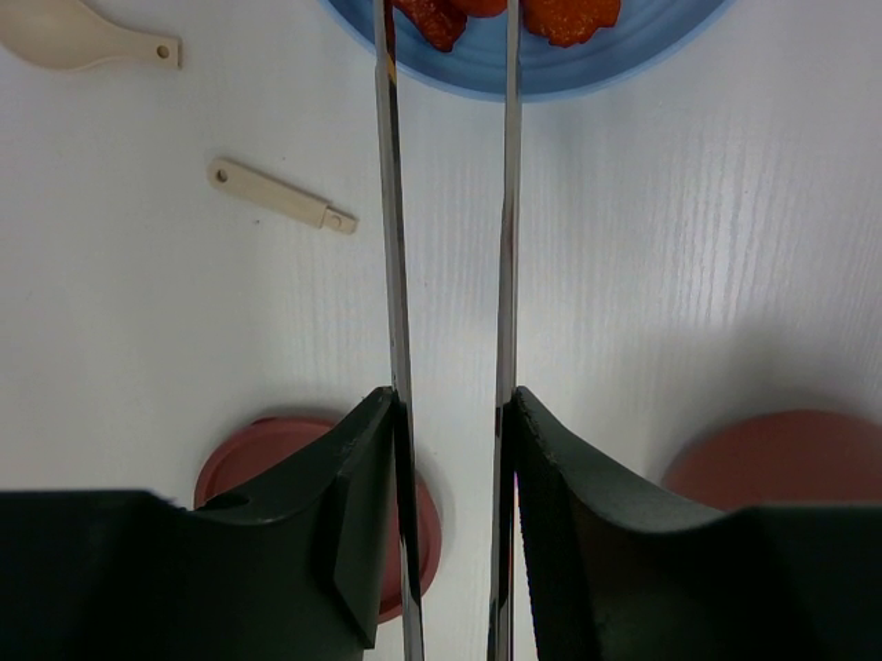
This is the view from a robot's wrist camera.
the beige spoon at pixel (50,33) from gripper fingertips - 0.240 m
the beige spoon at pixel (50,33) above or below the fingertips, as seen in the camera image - above
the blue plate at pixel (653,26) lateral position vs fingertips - right by 0.078 m
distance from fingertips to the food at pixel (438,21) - 0.153 m
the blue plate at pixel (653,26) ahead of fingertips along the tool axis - 0.145 m
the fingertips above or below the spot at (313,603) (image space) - above
